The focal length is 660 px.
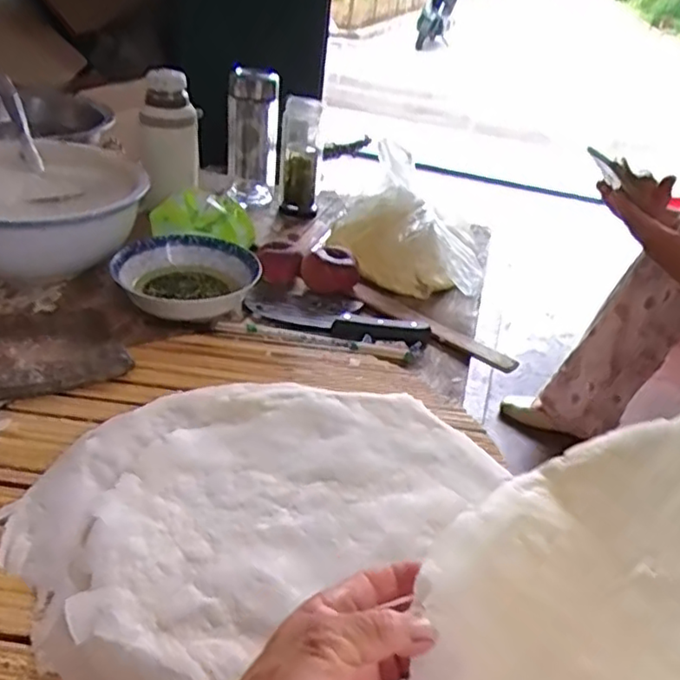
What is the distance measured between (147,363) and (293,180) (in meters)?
0.54

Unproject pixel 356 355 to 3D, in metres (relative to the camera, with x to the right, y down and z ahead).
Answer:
(0.019, 0.017, 0.753)

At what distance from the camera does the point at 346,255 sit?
901 millimetres

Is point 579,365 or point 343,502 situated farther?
point 579,365

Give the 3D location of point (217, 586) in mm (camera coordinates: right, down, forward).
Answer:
(-84, 169, 450)

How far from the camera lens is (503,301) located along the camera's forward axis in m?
2.08

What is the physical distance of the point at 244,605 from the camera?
43.9 centimetres

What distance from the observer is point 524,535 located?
402 millimetres

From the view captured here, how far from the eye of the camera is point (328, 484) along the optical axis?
55.0cm

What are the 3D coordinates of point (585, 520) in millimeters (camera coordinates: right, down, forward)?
(153, 113, 409)

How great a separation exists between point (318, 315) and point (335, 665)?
0.56 meters

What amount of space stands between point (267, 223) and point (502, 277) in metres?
1.18

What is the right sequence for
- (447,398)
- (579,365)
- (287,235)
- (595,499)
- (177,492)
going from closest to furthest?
(595,499) < (177,492) < (447,398) < (287,235) < (579,365)

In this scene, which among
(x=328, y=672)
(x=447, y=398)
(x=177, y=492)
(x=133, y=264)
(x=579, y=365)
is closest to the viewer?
(x=328, y=672)

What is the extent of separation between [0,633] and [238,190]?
92.7 centimetres

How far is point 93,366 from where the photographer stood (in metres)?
0.66

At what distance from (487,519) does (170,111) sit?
2.934 ft

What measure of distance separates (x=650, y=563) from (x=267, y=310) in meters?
0.57

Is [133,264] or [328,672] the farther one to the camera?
[133,264]

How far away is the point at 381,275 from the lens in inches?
36.52

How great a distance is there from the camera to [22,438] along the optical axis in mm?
579

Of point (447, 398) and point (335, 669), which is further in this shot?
point (447, 398)

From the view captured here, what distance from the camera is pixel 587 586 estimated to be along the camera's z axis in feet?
1.25
